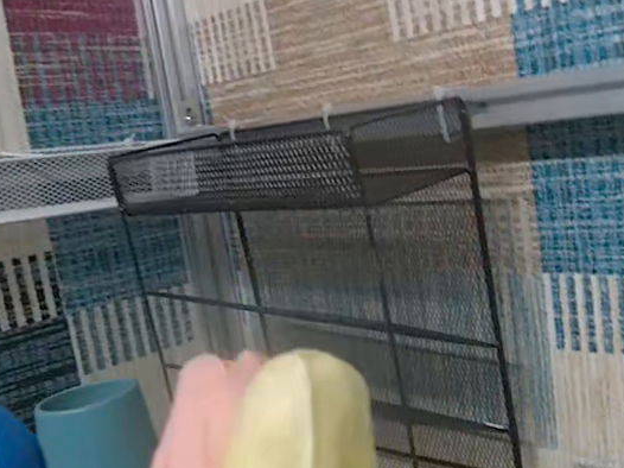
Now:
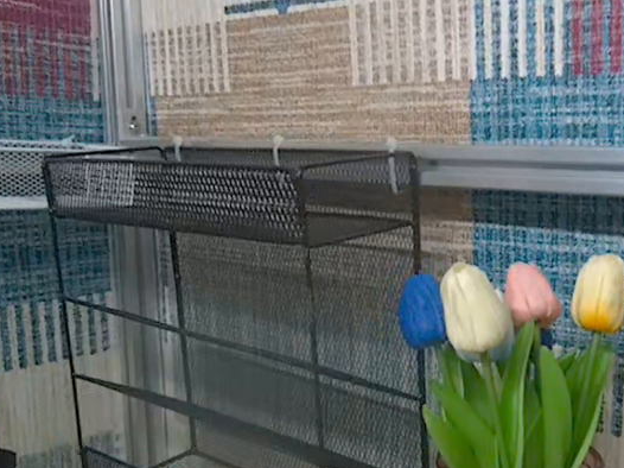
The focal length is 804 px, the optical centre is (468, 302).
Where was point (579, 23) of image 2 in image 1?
out of view
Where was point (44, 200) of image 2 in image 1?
[114, 199]
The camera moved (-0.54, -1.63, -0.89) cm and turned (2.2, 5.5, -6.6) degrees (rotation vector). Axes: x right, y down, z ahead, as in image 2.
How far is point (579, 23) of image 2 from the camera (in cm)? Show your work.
In image 1: out of view, so can't triangulate
Depth ≈ 56.9 cm
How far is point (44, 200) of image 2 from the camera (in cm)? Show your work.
In image 1: (114, 199)
Lens distortion: small, but non-square pixels can throw off triangulation
Depth ≈ 73.9 cm
